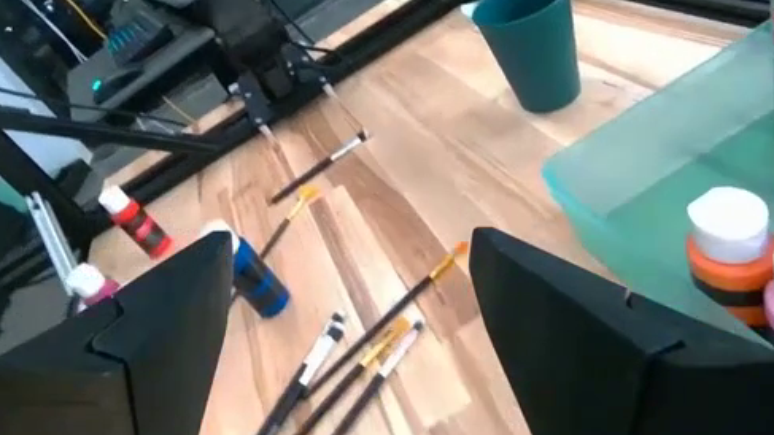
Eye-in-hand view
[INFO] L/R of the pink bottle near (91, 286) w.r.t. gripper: left
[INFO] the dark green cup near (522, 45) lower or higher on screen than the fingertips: higher
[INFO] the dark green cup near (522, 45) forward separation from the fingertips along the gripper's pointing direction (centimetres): 34.2
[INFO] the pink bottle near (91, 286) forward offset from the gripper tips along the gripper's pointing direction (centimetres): 31.0
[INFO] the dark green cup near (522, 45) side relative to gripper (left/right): right
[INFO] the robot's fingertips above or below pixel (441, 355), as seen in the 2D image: above
